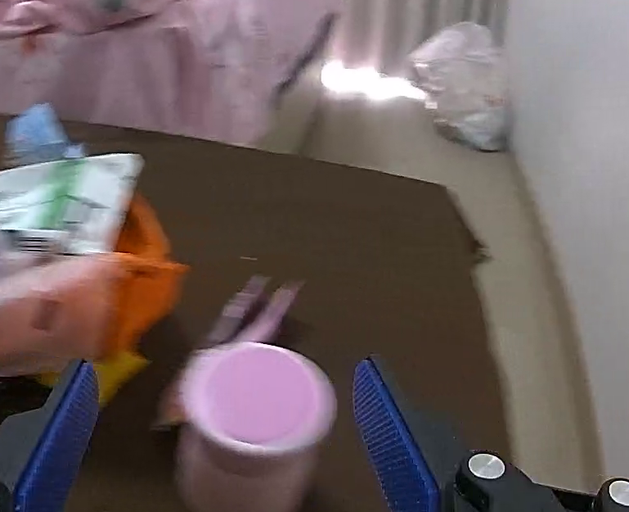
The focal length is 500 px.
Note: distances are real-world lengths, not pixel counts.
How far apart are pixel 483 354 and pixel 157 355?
193 mm

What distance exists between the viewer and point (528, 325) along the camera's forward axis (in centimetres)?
105.2

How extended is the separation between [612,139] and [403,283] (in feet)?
2.79

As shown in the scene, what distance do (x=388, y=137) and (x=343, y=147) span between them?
0.21m

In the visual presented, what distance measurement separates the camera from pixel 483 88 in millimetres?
1651

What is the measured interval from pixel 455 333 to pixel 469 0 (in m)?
2.06

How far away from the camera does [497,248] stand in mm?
1263

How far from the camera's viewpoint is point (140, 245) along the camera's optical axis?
245 mm

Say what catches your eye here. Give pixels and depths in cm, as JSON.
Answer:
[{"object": "pink cup", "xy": [253, 440], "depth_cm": 15.5}, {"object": "white plastic bag", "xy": [462, 83], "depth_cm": 165.6}]

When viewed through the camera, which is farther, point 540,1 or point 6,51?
point 540,1

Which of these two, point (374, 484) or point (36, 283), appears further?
point (374, 484)

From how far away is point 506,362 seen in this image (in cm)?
96.6

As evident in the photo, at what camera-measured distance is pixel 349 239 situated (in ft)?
1.23

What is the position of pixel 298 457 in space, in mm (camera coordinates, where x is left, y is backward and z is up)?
(3, -163, -68)

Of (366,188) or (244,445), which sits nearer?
(244,445)

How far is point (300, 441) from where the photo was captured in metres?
0.16

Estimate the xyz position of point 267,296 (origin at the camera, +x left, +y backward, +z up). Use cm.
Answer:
(2.9, -30.8, -2.4)

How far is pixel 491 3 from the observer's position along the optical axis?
1.91m
